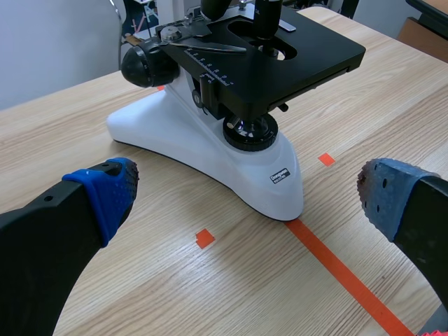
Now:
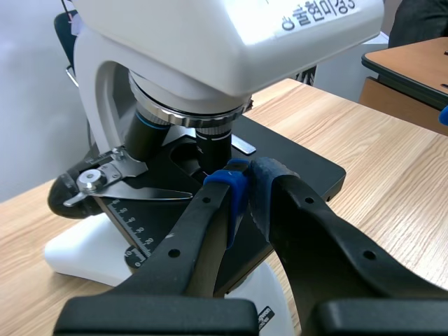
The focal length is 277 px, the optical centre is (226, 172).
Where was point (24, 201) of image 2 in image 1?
[81, 90]
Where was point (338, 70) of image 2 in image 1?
[379, 14]
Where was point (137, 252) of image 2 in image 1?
[208, 75]
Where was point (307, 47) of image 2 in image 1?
out of view
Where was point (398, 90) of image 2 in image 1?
[438, 32]
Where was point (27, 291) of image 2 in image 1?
[93, 152]
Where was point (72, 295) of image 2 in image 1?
[128, 158]
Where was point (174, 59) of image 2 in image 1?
out of view
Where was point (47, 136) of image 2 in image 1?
[81, 55]
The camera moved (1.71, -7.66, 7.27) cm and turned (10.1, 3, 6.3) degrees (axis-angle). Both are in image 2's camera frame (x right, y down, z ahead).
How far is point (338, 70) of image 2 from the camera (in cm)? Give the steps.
Same point in image 1: (379, 14)
Lens distortion: small
Without the rotation = (379, 14) rotated by (-10.1, -3, -6.3) degrees = (336, 63)
Shift in y = 63 - 70 = -7 px, too small to triangulate
Depth ≈ 171.7 cm
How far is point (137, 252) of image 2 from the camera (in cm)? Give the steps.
Same point in image 1: (208, 75)
Lens distortion: small
Without the rotation = (208, 75) rotated by (-10.1, -3, -6.3) degrees = (187, 130)
Shift in y = 130 - 252 = -122 px
Pixels from centre = 130 - 172 = -42 px
Depth = (focal length × move down - pixels from centre × move ahead) / shift = (277 × (-7.66) - (-42) × 7.27) / (-122) = (-2121.82 - (-305.34)) / (-122) = -1816.48 / (-122) = 14.9 cm
